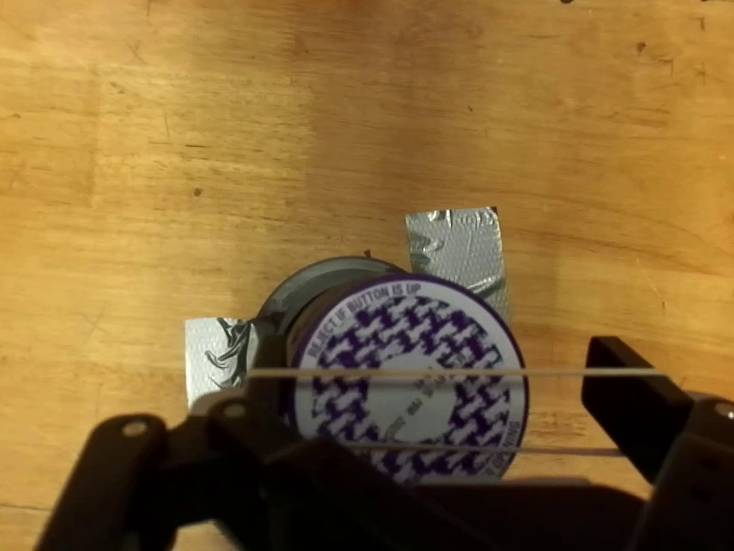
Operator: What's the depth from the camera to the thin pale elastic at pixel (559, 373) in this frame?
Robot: Roughly 28.8 centimeters from the viewpoint.
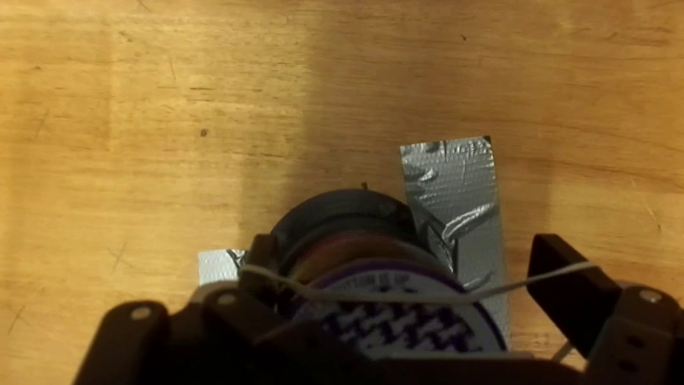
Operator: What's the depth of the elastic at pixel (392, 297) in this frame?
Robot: Roughly 13.9 centimeters from the viewpoint.
